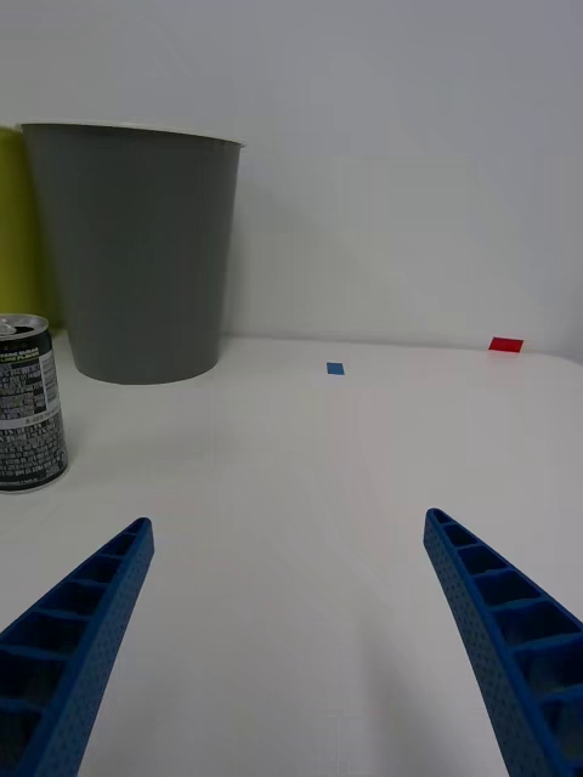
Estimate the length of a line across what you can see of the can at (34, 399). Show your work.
Actual size ≈ 10.9 cm
Edges: (34, 316), (34, 487)
Size in pixels = 487 - 316 = 171 px
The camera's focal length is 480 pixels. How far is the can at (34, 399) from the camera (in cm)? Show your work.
Distance = focal length * actual size / size in pixels = 480 * 10.9 / 171 = 30.6 cm
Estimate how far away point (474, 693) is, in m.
0.197
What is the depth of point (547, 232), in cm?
58.9
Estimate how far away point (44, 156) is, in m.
0.391
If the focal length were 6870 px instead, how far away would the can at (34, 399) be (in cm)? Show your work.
Distance = focal length * actual size / size in pixels = 6870 * 10.9 / 171 = 437.9 cm
